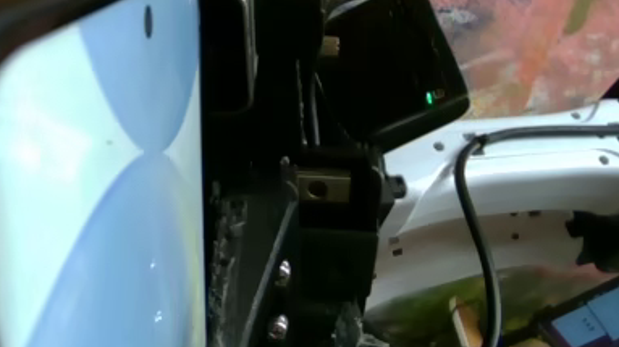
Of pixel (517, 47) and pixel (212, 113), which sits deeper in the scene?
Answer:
pixel (517, 47)
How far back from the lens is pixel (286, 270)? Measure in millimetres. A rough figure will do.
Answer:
142
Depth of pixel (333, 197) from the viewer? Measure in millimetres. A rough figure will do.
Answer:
164
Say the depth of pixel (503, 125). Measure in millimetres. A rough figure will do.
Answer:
340
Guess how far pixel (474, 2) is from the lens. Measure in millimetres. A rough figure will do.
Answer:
902
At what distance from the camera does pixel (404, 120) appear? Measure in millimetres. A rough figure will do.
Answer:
225
